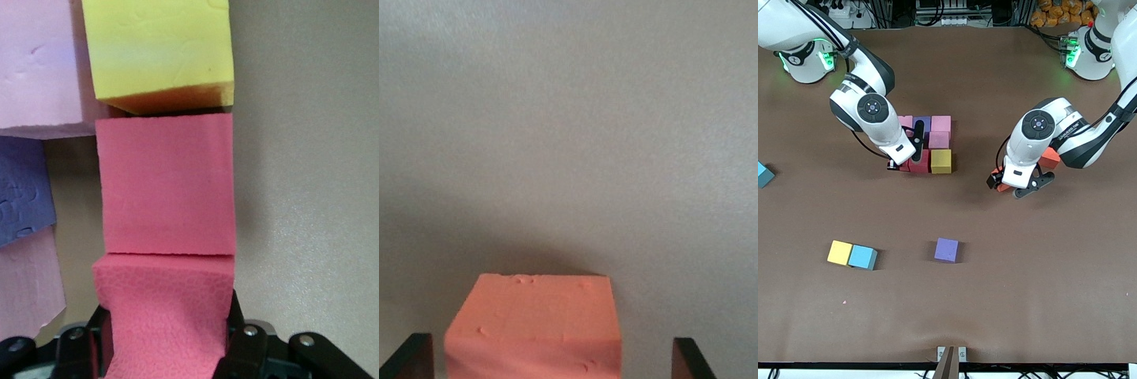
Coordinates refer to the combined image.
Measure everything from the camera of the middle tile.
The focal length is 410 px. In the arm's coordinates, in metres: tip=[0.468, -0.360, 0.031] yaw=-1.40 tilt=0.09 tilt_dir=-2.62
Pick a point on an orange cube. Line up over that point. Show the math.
Orange cube: at (534, 362)
Where the gripper would land: (553, 357)
Gap right in the image ≈ -0.005 m
Gap up in the image ≈ 0.012 m
Image right, in the arm's axes = (cos(yaw), sin(yaw)) = (cos(-1.40), sin(-1.40)) = (0.170, -0.985)
Image up, in the arm's axes = (-sin(yaw), cos(yaw)) = (0.985, 0.170)
Move = gap right × image right + gap up × image up = -0.005 × (0.170, -0.985) + 0.012 × (0.985, 0.170) = (0.011, 0.007) m
New position = tip + move = (0.468, -0.360) + (0.011, 0.007) = (0.479, -0.353) m
Length of the move = √(0.011² + 0.007²) = 0.013 m
Lined up to begin with (within 0.02 m)? 0.013 < 0.02, so yes
